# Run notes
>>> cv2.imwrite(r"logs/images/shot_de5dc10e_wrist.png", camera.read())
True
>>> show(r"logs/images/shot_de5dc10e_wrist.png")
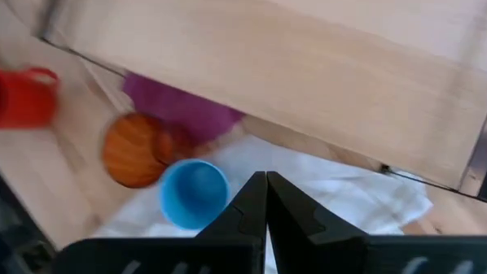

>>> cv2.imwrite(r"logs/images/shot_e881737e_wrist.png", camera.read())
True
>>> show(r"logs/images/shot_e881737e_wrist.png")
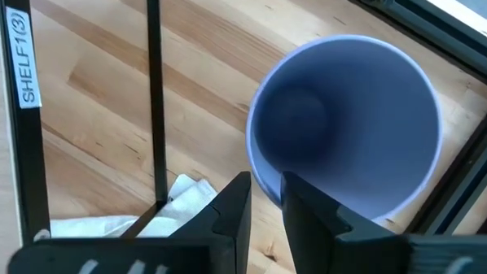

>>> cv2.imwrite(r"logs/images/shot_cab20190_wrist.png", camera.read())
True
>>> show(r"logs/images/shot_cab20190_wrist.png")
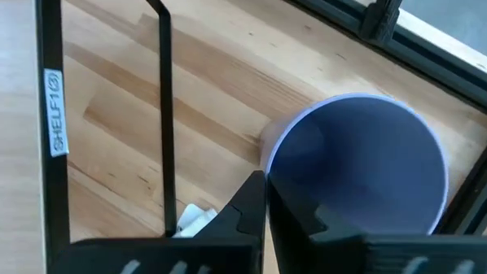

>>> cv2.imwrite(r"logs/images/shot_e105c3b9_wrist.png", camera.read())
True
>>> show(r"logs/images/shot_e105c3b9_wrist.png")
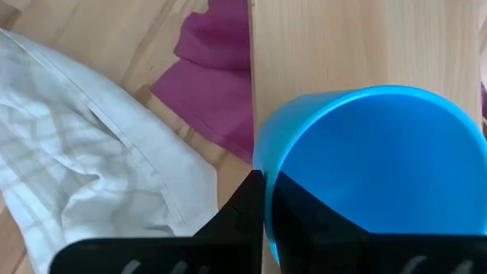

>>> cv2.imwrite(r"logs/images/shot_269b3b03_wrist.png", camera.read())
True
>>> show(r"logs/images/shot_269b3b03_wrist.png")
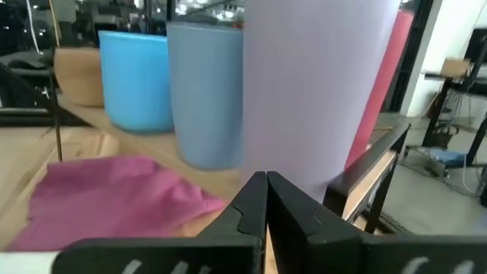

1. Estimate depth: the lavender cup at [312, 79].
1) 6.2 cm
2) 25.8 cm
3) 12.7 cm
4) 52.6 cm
3)
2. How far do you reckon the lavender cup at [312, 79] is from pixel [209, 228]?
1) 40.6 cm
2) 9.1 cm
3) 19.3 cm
2)
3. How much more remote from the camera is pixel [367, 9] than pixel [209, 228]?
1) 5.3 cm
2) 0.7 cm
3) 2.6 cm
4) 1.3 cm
1)
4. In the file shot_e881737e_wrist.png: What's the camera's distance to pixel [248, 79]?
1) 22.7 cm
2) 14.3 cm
1)
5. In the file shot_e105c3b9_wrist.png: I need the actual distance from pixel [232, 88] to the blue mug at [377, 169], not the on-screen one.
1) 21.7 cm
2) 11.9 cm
1)
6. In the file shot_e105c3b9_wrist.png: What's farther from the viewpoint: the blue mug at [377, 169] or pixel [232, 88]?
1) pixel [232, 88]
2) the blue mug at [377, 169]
1)
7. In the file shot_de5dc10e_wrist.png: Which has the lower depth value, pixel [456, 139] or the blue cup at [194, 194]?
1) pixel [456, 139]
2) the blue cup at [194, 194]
1)
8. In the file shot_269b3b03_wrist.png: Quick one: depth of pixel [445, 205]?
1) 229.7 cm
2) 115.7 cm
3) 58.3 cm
1)
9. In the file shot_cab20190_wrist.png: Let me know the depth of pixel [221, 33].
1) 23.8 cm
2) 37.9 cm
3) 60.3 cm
1)
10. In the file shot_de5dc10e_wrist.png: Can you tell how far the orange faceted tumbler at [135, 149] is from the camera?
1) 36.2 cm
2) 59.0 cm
1)
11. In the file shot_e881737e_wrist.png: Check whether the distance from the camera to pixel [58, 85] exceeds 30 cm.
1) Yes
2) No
2)
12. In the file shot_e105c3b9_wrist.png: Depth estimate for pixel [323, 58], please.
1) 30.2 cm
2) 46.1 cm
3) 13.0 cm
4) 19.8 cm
4)
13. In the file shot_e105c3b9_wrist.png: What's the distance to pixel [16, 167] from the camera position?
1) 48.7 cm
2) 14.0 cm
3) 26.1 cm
3)
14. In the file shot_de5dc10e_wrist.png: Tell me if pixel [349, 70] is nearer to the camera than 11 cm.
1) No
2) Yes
1)
